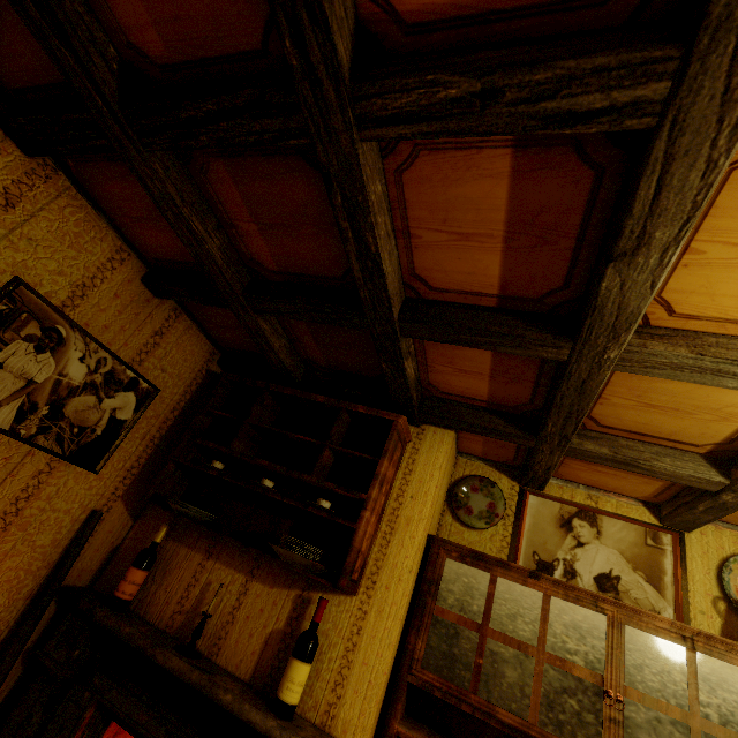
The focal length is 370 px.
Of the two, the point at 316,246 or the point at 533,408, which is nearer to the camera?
the point at 316,246

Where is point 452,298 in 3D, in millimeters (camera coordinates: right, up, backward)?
(352, 299, -1554)

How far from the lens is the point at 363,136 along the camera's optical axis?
3.34 feet

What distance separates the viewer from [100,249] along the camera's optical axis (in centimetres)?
197

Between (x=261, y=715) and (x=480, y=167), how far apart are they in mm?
2276

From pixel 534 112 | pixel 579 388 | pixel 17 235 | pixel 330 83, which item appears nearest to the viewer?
pixel 534 112

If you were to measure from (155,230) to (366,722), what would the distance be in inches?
102

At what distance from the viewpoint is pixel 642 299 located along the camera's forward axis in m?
1.10

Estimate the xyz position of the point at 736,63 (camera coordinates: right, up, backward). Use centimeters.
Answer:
(66, 55, -66)

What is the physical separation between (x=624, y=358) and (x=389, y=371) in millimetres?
1051

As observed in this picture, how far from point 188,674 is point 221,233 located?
2.06m

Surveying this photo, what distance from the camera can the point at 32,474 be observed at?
187 cm

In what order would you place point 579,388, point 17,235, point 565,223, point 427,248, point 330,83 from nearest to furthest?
point 330,83, point 565,223, point 427,248, point 579,388, point 17,235

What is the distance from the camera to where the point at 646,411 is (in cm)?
170

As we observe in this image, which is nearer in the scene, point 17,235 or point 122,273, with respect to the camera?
point 17,235

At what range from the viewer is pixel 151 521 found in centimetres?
244

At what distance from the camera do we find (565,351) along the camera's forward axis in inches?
55.5

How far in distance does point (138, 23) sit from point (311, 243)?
32.3 inches

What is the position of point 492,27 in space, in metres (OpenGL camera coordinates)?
(0.28, 0.77, -0.83)

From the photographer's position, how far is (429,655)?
6.03 feet

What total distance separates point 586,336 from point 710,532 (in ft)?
6.53

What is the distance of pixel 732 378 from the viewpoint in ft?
4.06

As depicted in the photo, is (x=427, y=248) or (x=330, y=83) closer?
(x=330, y=83)
